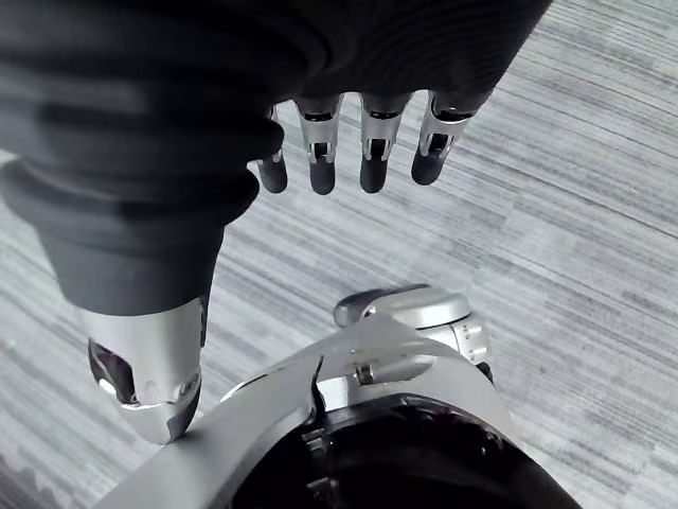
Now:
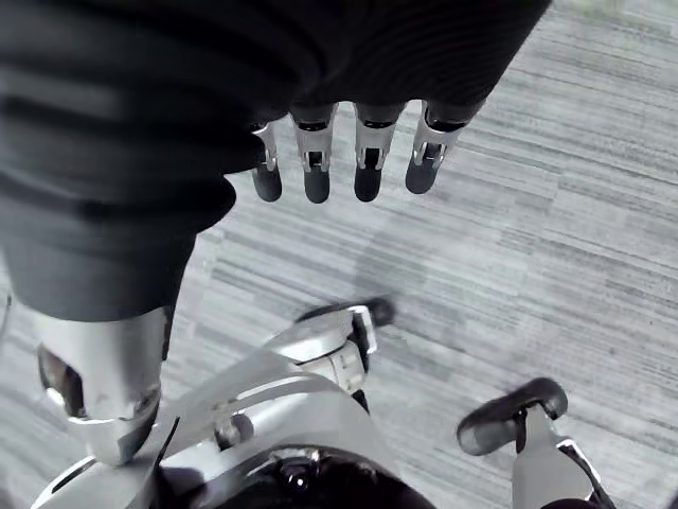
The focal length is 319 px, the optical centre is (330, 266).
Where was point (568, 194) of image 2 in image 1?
[522, 214]
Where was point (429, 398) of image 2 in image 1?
hidden
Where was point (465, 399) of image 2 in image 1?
hidden
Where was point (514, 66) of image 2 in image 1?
hidden
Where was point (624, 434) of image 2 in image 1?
[543, 449]
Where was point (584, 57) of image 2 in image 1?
[560, 81]
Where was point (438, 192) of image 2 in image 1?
[400, 197]
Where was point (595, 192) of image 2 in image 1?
[549, 215]
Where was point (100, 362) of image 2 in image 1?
on the gripper
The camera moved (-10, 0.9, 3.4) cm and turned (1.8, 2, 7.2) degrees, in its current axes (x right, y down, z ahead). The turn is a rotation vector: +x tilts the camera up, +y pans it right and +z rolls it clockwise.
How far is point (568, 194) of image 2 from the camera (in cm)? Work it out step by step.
In image 1: (522, 214)
Lens distortion: small
Corrected for the turn = (522, 214) rotated by (-1.8, -2, -7.2) degrees = (499, 203)
Disparity in x = 499 - 568 = -69 px
Pixels from centre = 499 - 330 = 169 px
Depth = (focal length × move right - pixels from centre × move ahead) / disparity = (319 × (-10) - 169 × 3.4) / (-69) = (-3190 - 574.6) / (-69) = -3764.6 / (-69) = 54.6 cm
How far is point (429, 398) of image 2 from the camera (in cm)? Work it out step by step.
In image 1: hidden, so can't triangulate
Depth by eye ≈ 57.5 cm
